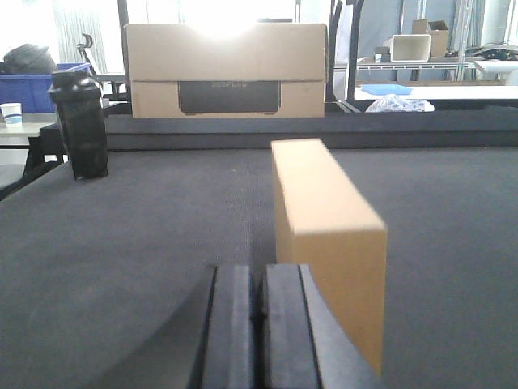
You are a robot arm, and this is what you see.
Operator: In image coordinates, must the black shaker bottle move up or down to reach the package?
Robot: Down.
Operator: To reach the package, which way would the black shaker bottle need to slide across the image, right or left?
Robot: Right.
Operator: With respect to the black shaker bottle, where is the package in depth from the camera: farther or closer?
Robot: Closer.
